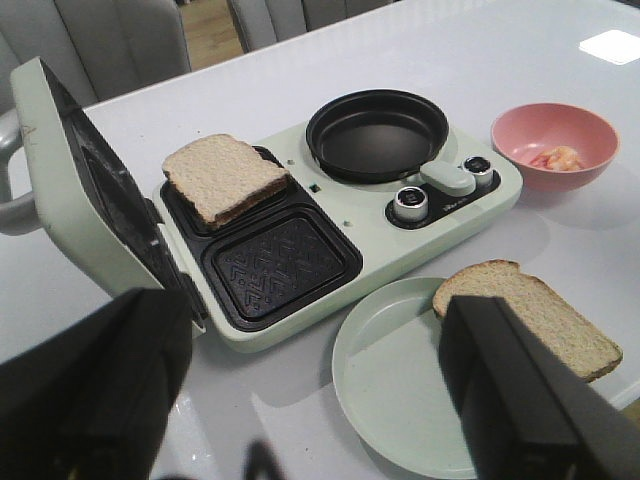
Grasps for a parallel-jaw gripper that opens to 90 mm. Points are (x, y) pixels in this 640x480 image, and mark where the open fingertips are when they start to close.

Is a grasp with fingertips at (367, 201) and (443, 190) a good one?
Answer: No

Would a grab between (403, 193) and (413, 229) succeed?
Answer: Yes

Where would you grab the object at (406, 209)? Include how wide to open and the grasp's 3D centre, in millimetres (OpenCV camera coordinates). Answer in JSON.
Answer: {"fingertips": [[371, 221], [450, 210]], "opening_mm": 79, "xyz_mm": [90, -2, 489]}

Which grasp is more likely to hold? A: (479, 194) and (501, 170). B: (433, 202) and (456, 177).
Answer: B

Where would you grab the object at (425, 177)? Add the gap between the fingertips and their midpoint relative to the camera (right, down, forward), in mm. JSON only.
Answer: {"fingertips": [[407, 176], [481, 208]], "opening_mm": 87, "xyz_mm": [126, -27, 505]}

